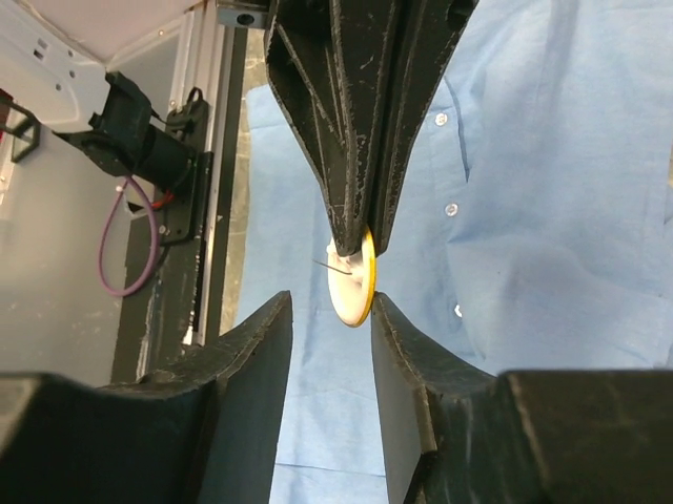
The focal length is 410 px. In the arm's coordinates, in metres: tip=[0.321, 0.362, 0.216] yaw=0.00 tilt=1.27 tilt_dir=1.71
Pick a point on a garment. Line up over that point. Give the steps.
Garment: at (543, 146)
Where the gripper would land: (334, 303)
Gap right in the picture ≈ 0.090 m
Gap up in the picture ≈ 0.150 m
Picture right, in the arm's axes = (cos(yaw), sin(yaw)) = (cos(0.00), sin(0.00)) = (1.000, 0.000)
Picture up, in the arm's axes = (-sin(yaw), cos(yaw)) = (0.000, 1.000)
Move = gap right · picture right + gap up · picture up = 0.090 · (1.000, 0.000) + 0.150 · (0.000, 1.000) = (0.090, 0.150) m
Goal = tip + move = (0.321, 0.362) + (0.090, 0.150) = (0.411, 0.512) m
Length of the move = √(0.090² + 0.150²) = 0.175 m
Lined up before moving (within 0.02 m)? 0.175 ≥ 0.02, so no
